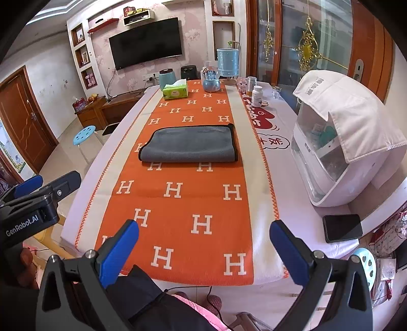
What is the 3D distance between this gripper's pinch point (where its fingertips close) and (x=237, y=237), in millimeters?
212

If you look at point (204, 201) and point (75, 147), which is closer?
point (204, 201)

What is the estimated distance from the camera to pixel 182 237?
314 millimetres

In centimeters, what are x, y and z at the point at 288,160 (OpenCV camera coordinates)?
(26.7, -4.6, 44.0)

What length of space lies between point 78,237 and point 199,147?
18.01 inches

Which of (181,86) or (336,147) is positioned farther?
(181,86)

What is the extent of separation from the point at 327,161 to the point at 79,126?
12.655 feet

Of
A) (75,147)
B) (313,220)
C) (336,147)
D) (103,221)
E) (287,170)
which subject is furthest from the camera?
(75,147)

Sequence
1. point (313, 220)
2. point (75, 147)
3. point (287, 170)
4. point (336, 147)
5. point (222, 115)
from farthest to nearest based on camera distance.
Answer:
point (75, 147) → point (222, 115) → point (287, 170) → point (313, 220) → point (336, 147)

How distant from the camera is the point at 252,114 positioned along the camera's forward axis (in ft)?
2.039

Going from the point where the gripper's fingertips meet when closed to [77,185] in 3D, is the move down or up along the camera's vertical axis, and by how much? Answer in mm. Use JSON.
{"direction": "up", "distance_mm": 26}

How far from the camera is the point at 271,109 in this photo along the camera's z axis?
657 millimetres

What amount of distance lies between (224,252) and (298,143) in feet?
1.120

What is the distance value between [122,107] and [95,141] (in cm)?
66.9

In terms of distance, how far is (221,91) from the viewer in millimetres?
807

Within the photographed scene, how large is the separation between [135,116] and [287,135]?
70.9 centimetres

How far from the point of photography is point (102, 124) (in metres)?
2.107

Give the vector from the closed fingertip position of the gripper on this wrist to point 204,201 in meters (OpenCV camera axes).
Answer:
(-0.002, 0.026, 0.240)

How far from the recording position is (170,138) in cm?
51.9

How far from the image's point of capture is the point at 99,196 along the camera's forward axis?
392 millimetres

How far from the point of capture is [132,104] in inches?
77.69

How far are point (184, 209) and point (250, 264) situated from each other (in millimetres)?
194

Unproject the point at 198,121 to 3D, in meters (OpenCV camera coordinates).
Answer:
(-0.024, -0.213, 0.599)

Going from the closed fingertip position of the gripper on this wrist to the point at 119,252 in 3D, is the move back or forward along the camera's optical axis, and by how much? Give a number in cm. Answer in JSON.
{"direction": "back", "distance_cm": 5.2}

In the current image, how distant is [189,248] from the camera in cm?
29.7

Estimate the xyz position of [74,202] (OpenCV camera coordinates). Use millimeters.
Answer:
(-434, 93, 379)

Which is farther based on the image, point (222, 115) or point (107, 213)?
point (222, 115)
